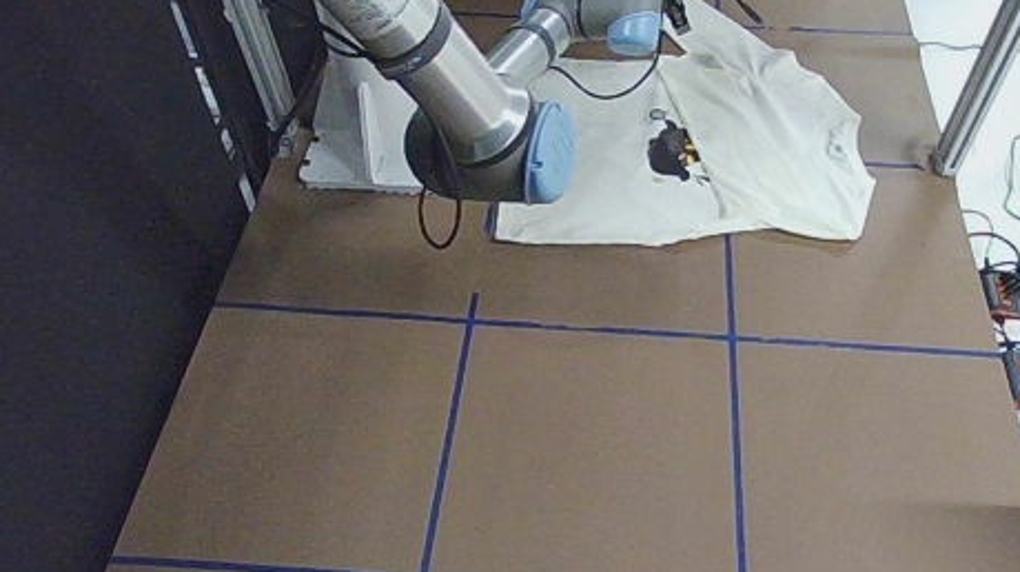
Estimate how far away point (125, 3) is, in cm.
103.9
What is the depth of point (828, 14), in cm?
171.9
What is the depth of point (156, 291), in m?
1.171
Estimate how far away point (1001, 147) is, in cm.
163.5
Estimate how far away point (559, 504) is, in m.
1.084
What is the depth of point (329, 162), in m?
1.436
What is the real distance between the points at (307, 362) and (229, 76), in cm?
51.3
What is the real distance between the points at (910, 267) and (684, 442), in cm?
50.7
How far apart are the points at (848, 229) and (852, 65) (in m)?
0.462
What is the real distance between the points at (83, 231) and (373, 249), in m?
0.436
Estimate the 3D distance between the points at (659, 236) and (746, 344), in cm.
24.3
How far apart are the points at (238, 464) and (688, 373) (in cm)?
64.1
